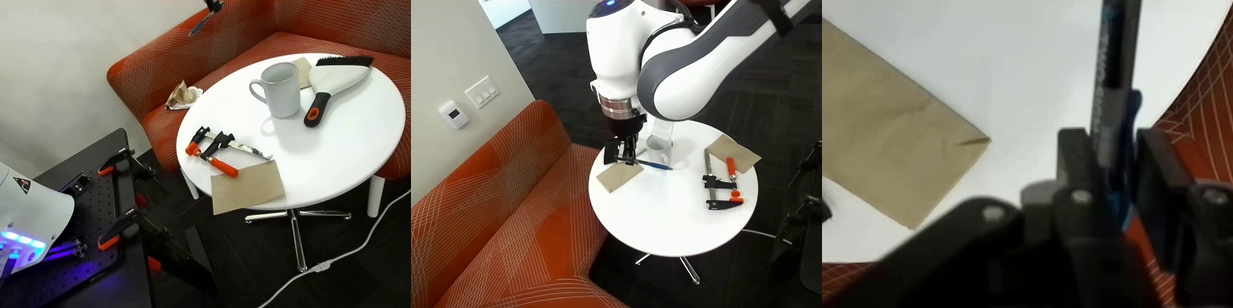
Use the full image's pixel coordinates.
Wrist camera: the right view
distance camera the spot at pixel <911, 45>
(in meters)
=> 0.425 meters.
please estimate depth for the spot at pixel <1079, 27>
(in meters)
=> 0.427 meters.
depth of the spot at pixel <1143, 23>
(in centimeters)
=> 43.0 centimeters.
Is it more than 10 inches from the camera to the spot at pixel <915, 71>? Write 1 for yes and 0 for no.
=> 1
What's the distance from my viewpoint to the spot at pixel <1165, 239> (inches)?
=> 5.7 inches.
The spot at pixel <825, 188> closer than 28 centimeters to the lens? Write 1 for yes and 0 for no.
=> 0
